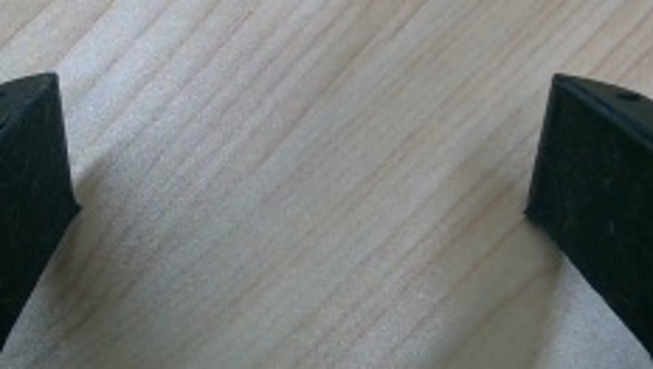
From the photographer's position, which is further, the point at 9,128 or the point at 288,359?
the point at 288,359

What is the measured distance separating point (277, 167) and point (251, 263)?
0.017 m

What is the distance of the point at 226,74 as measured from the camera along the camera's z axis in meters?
0.112

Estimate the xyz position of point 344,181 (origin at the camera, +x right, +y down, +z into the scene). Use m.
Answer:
(0.003, -0.001, 0.108)

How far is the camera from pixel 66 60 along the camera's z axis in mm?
110

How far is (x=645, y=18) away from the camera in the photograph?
125 mm

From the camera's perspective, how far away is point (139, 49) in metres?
0.112

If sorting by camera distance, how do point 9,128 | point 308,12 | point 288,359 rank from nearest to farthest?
point 9,128, point 288,359, point 308,12

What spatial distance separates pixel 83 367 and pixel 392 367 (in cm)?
4.8

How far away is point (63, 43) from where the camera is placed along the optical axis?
111 millimetres

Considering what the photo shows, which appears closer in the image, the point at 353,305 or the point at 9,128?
the point at 9,128

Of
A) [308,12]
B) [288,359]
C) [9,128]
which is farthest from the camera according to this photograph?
[308,12]

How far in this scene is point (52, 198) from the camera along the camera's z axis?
85 millimetres

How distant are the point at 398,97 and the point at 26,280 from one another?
7.0cm

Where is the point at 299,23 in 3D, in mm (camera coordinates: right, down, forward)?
(-5, -31, 117)

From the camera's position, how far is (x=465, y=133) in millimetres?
113

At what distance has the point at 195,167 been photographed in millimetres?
106

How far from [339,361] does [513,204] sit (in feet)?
0.133

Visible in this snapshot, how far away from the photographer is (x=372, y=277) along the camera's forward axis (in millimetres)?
103

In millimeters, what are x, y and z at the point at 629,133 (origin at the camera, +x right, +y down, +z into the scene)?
(36, -6, 78)

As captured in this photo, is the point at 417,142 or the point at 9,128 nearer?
the point at 9,128

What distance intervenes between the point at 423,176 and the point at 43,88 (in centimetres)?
6.4

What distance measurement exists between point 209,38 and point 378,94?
0.034 meters
